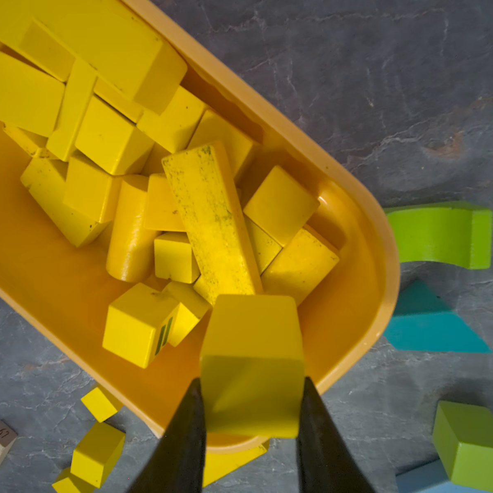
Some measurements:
Q: Give your best guess for how wide the single cube is. (in cm)
A: 3.1
